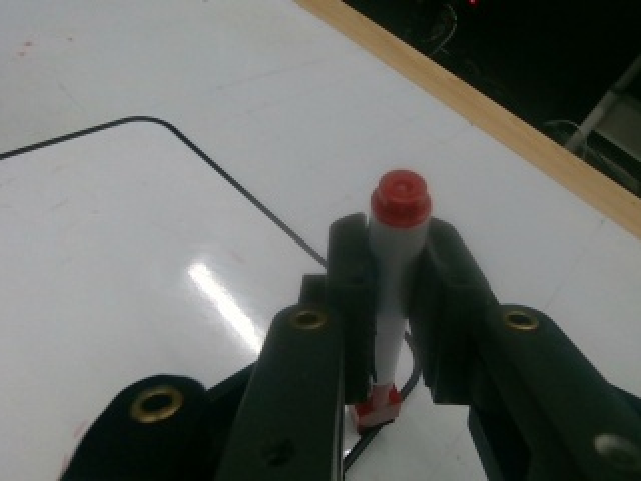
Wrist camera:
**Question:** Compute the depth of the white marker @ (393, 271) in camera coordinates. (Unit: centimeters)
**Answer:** That's 9 centimeters.

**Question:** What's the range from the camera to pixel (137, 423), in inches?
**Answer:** Approximately 2 inches.

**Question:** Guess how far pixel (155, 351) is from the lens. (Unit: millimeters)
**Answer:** It's 167 millimeters away.

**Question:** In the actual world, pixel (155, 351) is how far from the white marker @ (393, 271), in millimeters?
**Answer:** 114 millimeters or so.

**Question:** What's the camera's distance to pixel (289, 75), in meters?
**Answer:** About 0.32 meters from the camera.

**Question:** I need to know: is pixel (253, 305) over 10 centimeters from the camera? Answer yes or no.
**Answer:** Yes.

